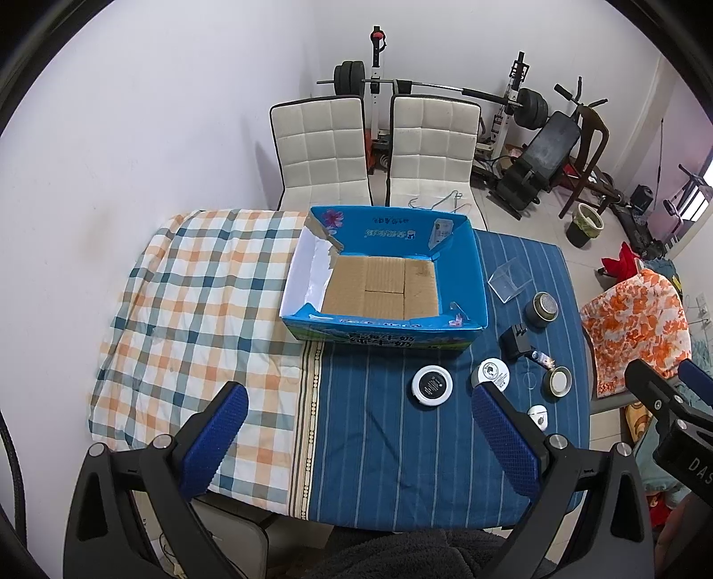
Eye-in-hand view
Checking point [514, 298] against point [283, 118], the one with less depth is point [514, 298].
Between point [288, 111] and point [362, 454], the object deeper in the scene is point [288, 111].
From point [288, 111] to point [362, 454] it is 118.7 centimetres.
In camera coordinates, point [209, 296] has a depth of 56.8 centimetres.
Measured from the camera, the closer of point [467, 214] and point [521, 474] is point [521, 474].
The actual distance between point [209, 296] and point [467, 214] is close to 101.1 centimetres.
